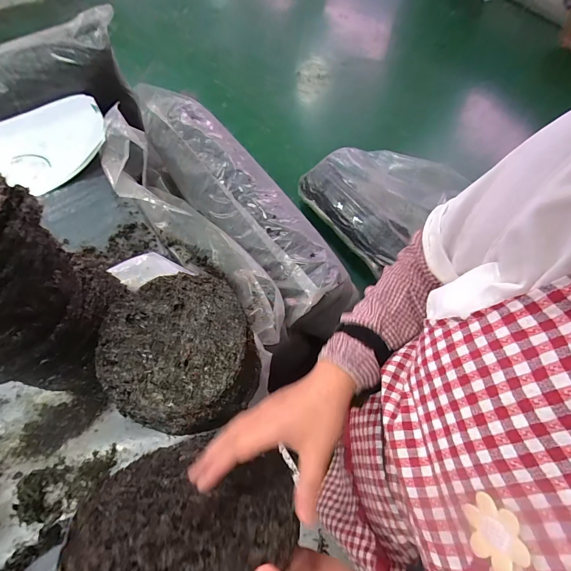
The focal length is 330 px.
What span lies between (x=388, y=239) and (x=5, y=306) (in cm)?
128.4

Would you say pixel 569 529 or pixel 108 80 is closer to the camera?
pixel 569 529

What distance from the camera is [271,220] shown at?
0.725 metres

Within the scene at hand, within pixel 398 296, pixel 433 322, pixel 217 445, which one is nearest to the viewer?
pixel 433 322

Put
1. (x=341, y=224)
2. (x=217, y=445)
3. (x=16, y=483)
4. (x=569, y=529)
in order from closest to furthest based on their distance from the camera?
(x=569, y=529)
(x=217, y=445)
(x=16, y=483)
(x=341, y=224)

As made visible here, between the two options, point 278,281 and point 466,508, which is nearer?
point 466,508

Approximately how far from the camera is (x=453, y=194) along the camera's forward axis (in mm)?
1396

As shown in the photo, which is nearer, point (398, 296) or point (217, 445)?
point (217, 445)

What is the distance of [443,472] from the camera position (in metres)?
0.238

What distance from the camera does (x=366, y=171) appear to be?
152.7 centimetres

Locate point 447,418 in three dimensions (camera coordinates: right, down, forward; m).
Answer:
(0.120, 0.099, 0.241)

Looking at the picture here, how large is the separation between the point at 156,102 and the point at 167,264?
0.502 meters

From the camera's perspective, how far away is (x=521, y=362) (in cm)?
20.3

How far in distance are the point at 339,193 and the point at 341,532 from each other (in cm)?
127.4

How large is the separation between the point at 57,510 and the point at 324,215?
1316 millimetres

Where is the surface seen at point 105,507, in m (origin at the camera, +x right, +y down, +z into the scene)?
(-0.170, 0.210, 0.308)

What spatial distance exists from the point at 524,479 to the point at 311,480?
0.542ft

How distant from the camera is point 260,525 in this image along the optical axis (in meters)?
0.293

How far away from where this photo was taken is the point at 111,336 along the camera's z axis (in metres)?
0.446

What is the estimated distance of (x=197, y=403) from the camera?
42.7 cm

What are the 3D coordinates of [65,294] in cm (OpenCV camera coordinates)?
(-29.2, 1.2, 43.2)

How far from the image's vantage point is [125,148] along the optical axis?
0.801 m

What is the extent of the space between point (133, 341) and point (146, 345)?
18 mm
